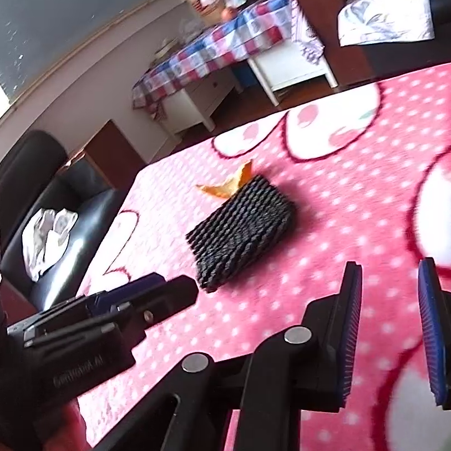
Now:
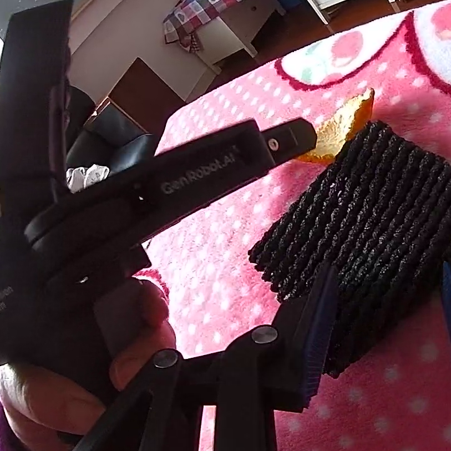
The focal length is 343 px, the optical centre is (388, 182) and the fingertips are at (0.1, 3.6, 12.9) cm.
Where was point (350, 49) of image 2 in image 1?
[253, 133]
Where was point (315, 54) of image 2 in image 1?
[232, 136]
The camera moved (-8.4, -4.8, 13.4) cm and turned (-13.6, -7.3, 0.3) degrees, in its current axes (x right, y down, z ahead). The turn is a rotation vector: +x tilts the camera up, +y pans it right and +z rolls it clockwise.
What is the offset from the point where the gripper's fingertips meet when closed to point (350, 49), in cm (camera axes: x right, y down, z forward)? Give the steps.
Same point in image 1: (253, 133)
Lens distortion: too large to triangulate
Depth ≈ 23.2 cm
Right of the camera ≈ -2.7 cm
Down from the camera ≈ -9.6 cm
Offset = (right, down, depth) - fingertips = (-2.7, -9.6, 23.2) - (0.1, 3.6, 12.9) = (-2.8, -13.2, 10.3) cm
Is that point where the fingertips would close? no
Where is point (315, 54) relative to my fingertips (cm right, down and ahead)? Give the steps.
Same point in image 1: (232, 136)
Lens distortion: too large to triangulate
Depth ≈ 24.9 cm
Right of the camera ≈ -5.7 cm
Down from the camera ≈ -10.0 cm
Offset = (right, down, depth) - fingertips = (-5.7, -10.0, 24.9) - (0.1, 3.6, 12.9) = (-5.8, -13.6, 12.0) cm
Is that point where the fingertips would close? no
